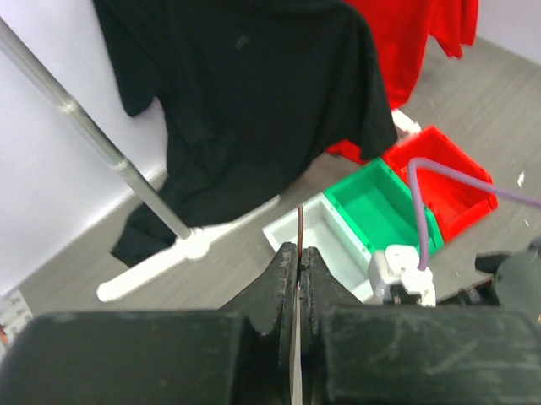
- As seen in the photo, which lies farther from the camera: the spot at pixel (256, 95) or the spot at pixel (477, 130)?
[A] the spot at pixel (256, 95)
[B] the spot at pixel (477, 130)
- [B]
- Not the pixel distance, the real one: how far is the spot at pixel (535, 133) from the spot at pixel (256, 95)?
[A] 558 millimeters
[B] 1062 millimeters
[C] 154 millimeters
[D] 293 millimeters
- [A]
- How far from the camera would you say the spot at pixel (535, 133) is?
[A] 673 millimeters
[B] 2700 millimeters
[C] 336 millimeters
[D] 1348 millimeters
- [A]
- how far between the spot at pixel (477, 130) and the spot at pixel (376, 204)
[A] 559 millimeters
[B] 267 millimeters
- [B]
- How much is the distance from the spot at pixel (79, 93) to the spot at pixel (259, 111)?
[A] 170 millimeters
[B] 302 millimeters
[C] 536 millimeters
- [B]
- Less than 1000 millimeters from the camera: is that where the spot at pixel (259, 111) is?
[A] No
[B] Yes
- [B]
- Find the distance between the spot at pixel (62, 63) and the camera.
[A] 1123 millimeters
[B] 581 millimeters
- [B]
- What's the depth to the spot at pixel (376, 204)?
[A] 671 millimeters
[B] 306 millimeters
- [A]
